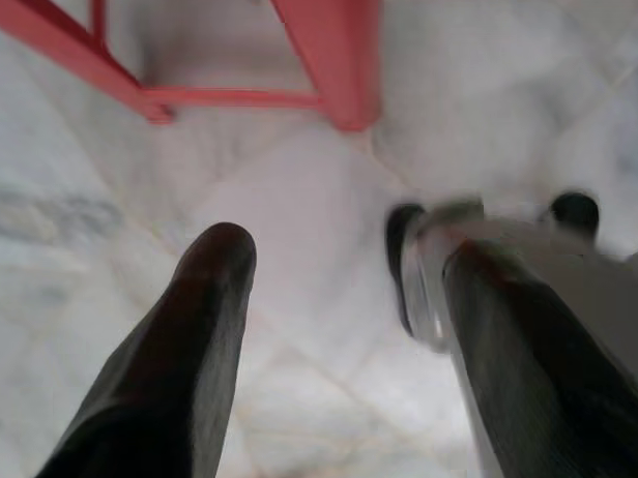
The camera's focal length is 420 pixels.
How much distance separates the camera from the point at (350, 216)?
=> 594 mm
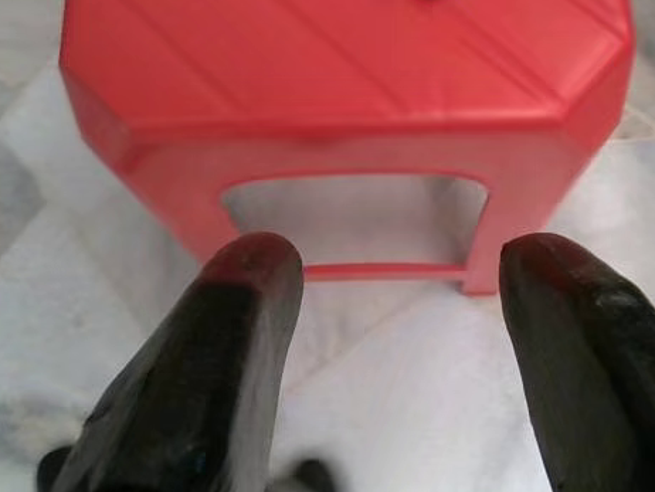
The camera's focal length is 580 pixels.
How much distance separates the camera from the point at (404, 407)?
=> 618 mm
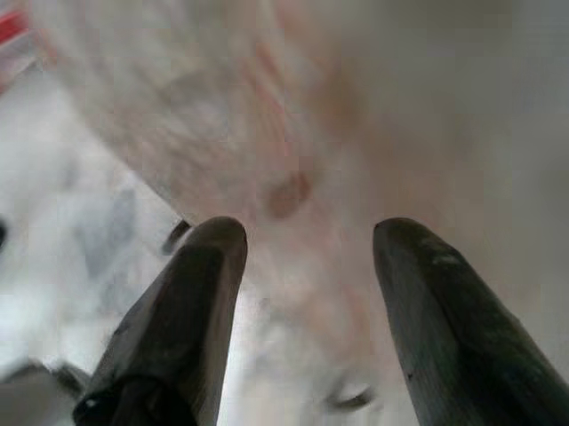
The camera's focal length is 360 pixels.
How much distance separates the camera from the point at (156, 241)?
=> 783 mm
